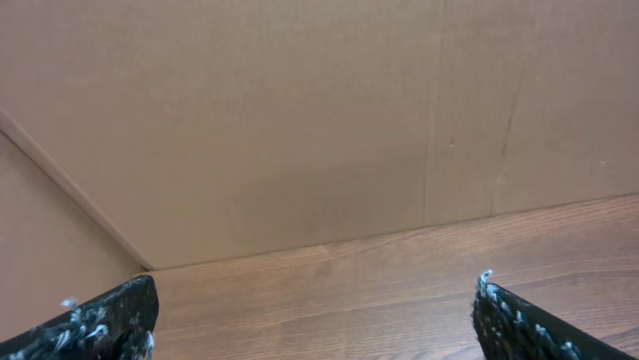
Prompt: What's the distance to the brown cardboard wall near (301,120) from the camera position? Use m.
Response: about 0.539 m

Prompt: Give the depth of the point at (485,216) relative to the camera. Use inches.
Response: about 28.5 in

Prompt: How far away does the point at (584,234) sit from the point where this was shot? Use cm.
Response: about 64.7 cm

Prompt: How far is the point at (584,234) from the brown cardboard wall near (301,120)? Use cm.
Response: about 61.0 cm

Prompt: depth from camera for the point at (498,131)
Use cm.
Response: about 56.9 cm

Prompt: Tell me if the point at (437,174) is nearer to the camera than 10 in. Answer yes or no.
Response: no

